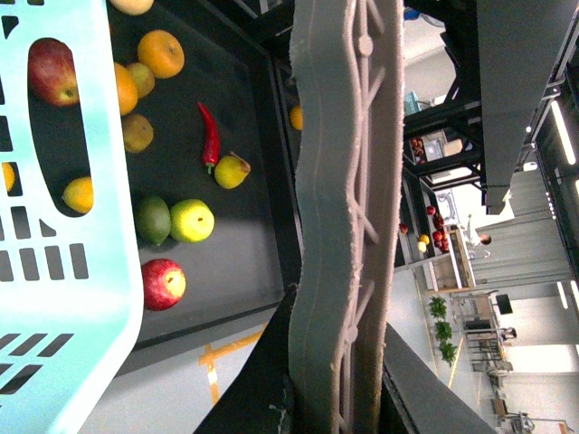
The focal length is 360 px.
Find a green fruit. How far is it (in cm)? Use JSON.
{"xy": [155, 220], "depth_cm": 58.1}
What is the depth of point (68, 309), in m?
0.228
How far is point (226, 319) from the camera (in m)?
0.701
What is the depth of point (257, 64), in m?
1.027
